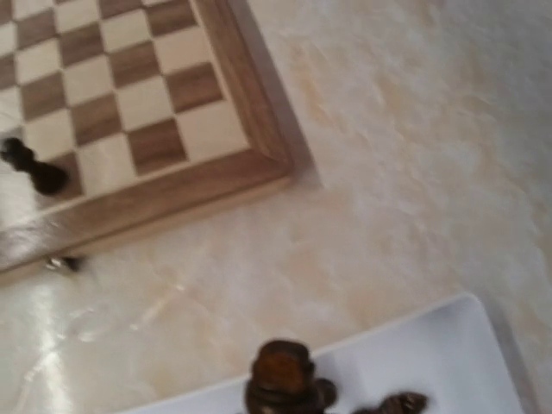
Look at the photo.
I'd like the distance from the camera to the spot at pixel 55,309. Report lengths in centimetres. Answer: 23.8 cm.
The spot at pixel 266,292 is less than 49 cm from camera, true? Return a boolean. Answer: True
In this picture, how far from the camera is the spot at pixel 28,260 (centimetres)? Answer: 22.2 cm.
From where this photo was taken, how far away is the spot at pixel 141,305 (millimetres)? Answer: 240 mm.
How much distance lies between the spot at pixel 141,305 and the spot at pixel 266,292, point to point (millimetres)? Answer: 71 mm.
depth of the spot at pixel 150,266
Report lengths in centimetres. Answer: 24.6 cm.
